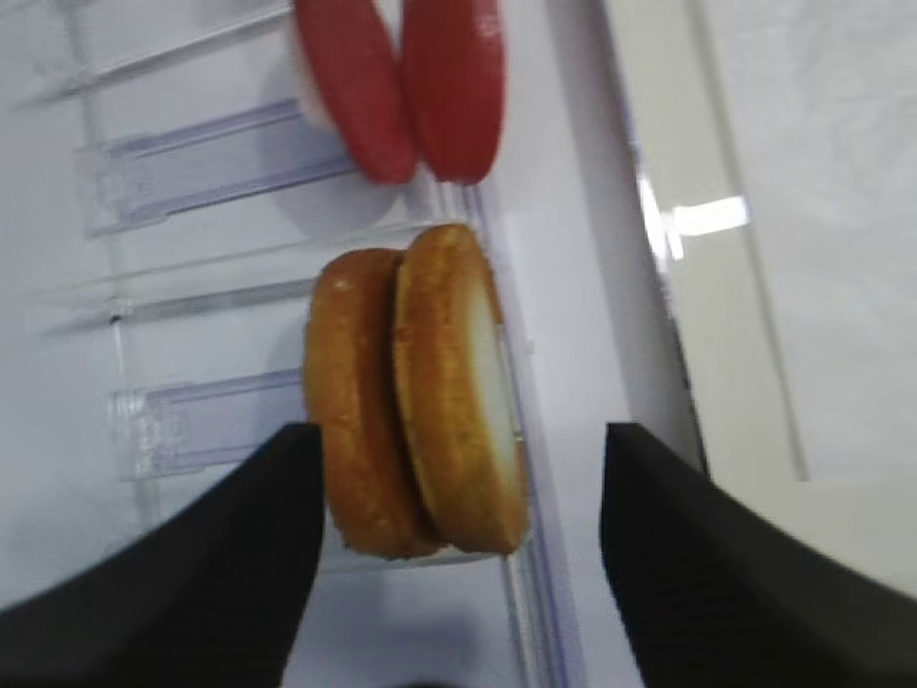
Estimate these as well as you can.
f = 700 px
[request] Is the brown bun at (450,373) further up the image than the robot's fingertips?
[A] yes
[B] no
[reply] A
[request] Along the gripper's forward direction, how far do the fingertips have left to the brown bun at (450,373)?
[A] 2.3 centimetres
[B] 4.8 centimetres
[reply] B
